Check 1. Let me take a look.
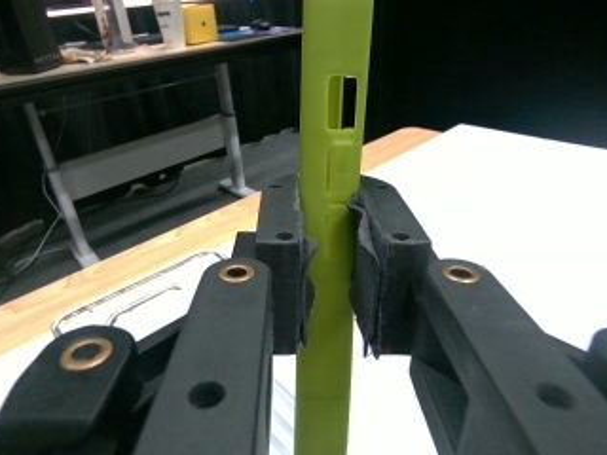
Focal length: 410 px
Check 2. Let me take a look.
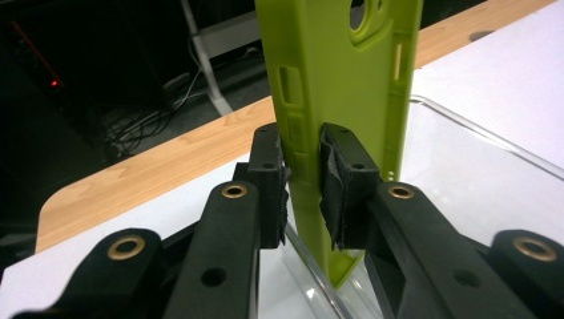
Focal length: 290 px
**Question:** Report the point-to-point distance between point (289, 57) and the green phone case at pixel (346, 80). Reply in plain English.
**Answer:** Point (289, 57) and the green phone case at pixel (346, 80) are 5.1 centimetres apart.

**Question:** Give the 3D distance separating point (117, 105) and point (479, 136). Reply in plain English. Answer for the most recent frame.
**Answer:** Measured point to point, point (117, 105) and point (479, 136) are 156.4 centimetres apart.

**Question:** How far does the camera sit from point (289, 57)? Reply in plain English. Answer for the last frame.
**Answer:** The distance between the lens and point (289, 57) is 8.8 centimetres.

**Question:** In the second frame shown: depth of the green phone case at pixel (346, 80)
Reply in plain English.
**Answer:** By my estimate, the green phone case at pixel (346, 80) is 13.0 centimetres from the camera.

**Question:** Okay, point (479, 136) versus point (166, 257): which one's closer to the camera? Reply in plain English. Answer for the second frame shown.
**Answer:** Between point (479, 136) and point (166, 257), the lens is nearest to point (166, 257).

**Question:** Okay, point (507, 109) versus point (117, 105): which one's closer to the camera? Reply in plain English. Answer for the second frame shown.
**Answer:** Comparing point (507, 109) and point (117, 105), the smaller distance from the camera belongs to point (507, 109).

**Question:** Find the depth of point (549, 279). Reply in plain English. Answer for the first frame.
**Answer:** Relative to the camera, point (549, 279) sits at a depth of 33.2 centimetres.

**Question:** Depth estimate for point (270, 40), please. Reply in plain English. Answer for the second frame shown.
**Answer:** Point (270, 40) is at a depth of 8.6 centimetres.

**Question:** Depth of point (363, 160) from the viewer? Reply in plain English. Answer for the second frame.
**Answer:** The z-distance from the camera to point (363, 160) is 8.6 centimetres.

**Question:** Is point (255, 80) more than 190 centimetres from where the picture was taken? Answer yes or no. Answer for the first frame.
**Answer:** Yes.

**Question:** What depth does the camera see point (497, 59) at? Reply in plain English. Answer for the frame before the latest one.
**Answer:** The camera sees point (497, 59) at a depth of 118.7 centimetres.

